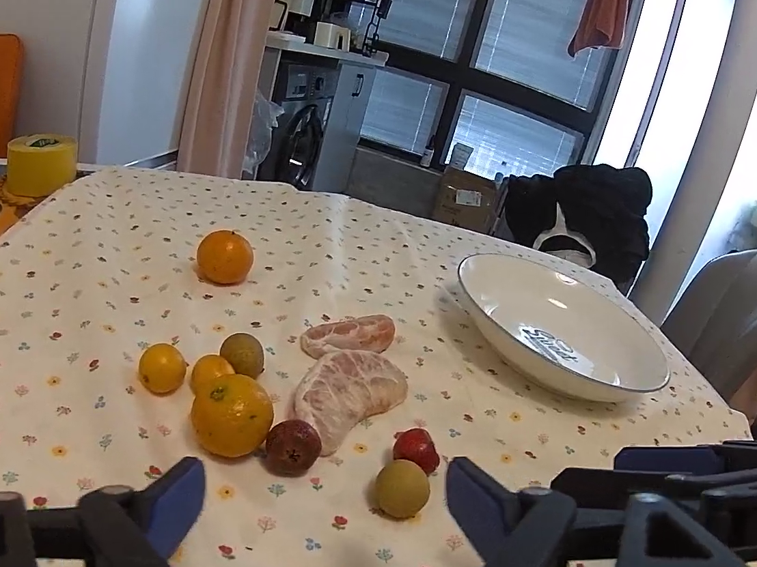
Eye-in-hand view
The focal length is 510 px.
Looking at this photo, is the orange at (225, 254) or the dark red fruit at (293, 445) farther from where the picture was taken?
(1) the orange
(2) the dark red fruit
(1)
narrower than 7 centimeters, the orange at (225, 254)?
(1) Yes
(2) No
(1)
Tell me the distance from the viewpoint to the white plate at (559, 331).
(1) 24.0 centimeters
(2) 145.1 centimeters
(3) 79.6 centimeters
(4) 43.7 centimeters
(4)
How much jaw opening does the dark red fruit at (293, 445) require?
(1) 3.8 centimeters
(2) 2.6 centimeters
(2)
